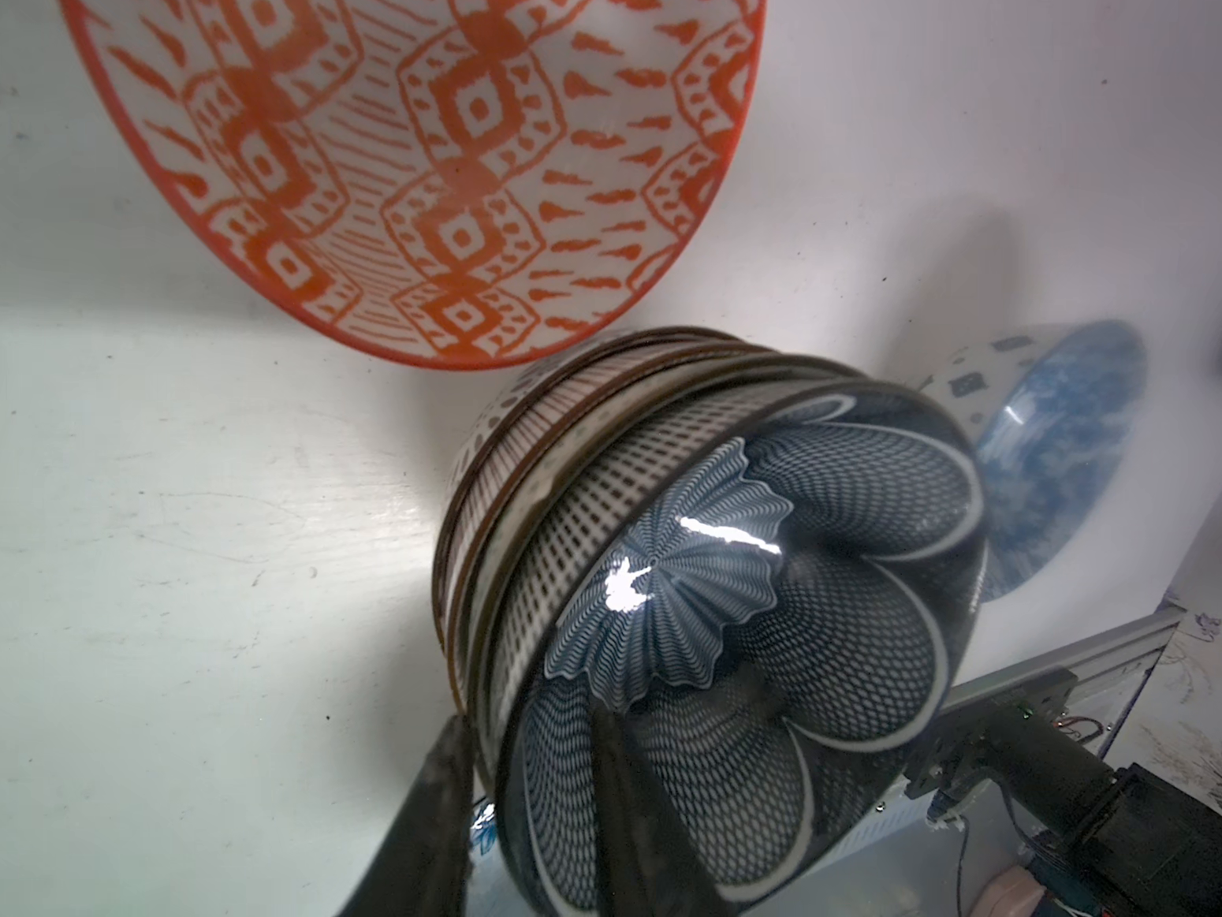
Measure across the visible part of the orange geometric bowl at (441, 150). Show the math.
Physical span ≈ 10.5 cm
Edge pixels: (146, 169), (725, 169)
Span in pixels = 725 - 146 = 579 px
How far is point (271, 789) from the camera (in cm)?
19.6
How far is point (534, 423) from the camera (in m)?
0.107
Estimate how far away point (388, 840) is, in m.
0.067
